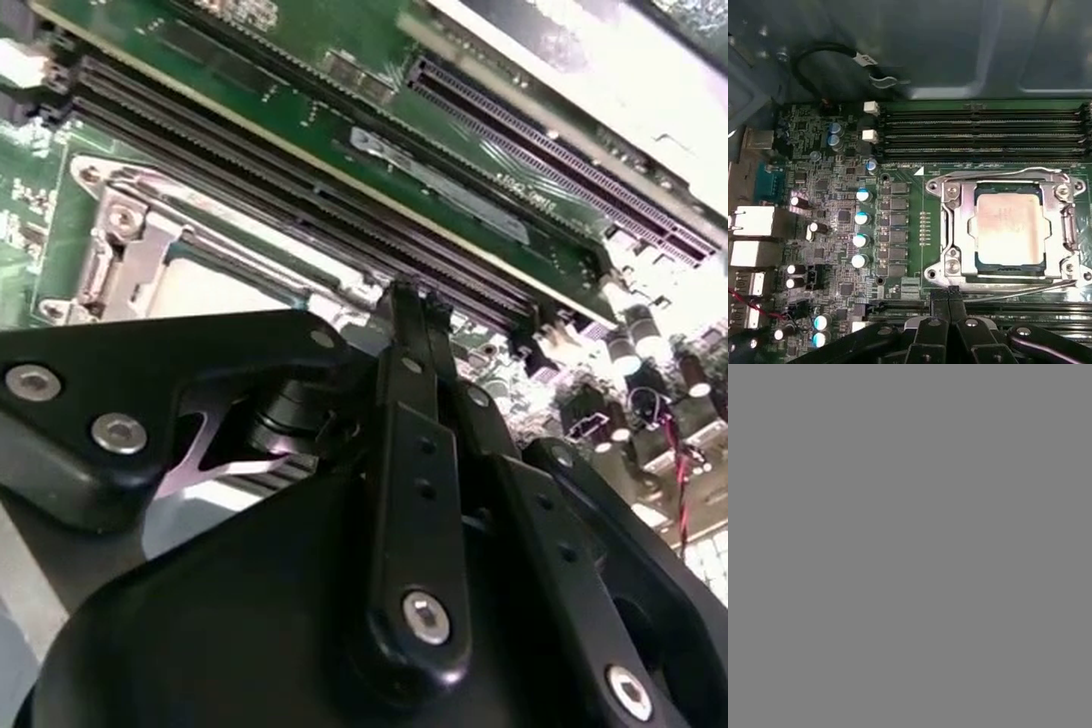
(1) how far apart the silvery cpu cover at (964, 220) and point (918, 194)
Roughly is fine.
Solution: Somewhere around 0.03 m.
(2) how far apart point (937, 213) and point (874, 140)
Roughly is fine.
Solution: Somewhere around 0.06 m.
(3) how far apart point (767, 334) and point (964, 176)
Roughly is fine.
Solution: Somewhere around 0.15 m.
(4) how far apart point (897, 228) and point (777, 342)
Roughly is fine.
Solution: Somewhere around 0.10 m.
